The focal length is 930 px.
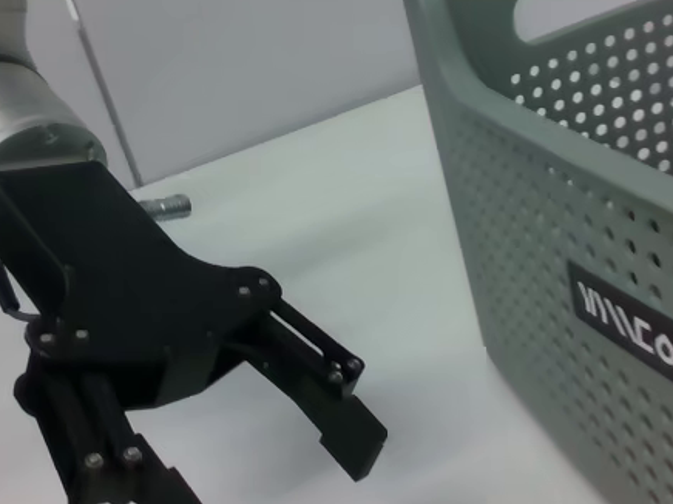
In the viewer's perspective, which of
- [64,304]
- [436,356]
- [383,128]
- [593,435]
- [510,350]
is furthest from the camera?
[383,128]

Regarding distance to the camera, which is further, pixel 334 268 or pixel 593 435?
pixel 334 268

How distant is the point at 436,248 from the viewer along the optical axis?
0.551 meters

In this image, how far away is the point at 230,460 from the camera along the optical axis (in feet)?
1.422

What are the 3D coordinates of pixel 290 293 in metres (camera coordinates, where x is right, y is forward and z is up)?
(-0.027, 0.550, -0.025)

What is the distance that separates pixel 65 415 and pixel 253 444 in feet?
0.622

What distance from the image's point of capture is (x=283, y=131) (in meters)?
0.783

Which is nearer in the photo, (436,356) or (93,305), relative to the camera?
(93,305)

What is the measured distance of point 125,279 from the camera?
0.955 ft

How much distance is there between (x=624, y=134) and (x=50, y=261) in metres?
0.295

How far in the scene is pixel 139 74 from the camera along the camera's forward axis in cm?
71.9

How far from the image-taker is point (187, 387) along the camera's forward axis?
289 mm

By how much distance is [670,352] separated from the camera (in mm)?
264

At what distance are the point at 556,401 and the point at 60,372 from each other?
0.191 meters

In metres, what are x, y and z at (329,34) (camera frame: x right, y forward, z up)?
(-0.006, 0.758, 0.178)

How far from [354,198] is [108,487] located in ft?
1.345

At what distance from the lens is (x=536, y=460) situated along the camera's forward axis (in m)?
0.387

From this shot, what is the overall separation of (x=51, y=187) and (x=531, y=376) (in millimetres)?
203

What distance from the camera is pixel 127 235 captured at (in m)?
0.307

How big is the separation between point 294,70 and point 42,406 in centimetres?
53.4

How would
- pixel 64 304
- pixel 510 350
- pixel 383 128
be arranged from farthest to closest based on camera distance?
pixel 383 128
pixel 510 350
pixel 64 304

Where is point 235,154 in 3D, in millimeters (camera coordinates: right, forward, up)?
(-84, 768, 81)

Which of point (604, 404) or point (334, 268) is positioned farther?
point (334, 268)
